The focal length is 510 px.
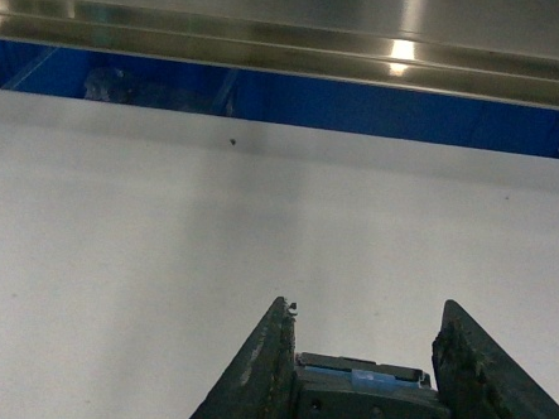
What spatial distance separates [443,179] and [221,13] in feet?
0.64

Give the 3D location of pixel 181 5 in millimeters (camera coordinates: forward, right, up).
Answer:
(292, -56, 117)

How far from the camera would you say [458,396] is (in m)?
0.08

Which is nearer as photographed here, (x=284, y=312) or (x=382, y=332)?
(x=284, y=312)

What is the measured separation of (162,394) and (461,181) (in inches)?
9.76

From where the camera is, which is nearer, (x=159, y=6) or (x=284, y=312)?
(x=284, y=312)

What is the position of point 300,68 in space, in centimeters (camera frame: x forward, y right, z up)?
(30.1, 1.3, 8.4)

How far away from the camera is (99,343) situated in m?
0.29

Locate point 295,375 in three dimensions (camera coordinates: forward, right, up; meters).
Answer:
(0.094, 0.003, -0.030)

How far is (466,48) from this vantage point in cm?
28.3

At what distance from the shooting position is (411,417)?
0.266 ft

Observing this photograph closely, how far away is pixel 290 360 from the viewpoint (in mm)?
94

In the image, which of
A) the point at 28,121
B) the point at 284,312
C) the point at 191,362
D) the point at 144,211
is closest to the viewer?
the point at 284,312

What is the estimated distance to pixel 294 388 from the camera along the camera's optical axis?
93 mm

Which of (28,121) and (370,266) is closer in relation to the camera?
(370,266)

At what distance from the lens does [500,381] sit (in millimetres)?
73

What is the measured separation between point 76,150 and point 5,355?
153 mm

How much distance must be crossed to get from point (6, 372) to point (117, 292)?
0.07 m

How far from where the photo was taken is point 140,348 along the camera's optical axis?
0.932 ft

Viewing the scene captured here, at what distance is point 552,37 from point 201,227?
0.781 feet

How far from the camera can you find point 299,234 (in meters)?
0.34

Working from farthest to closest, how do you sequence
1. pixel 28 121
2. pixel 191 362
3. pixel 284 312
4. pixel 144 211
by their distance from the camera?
1. pixel 28 121
2. pixel 144 211
3. pixel 191 362
4. pixel 284 312

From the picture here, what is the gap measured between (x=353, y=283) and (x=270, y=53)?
150mm
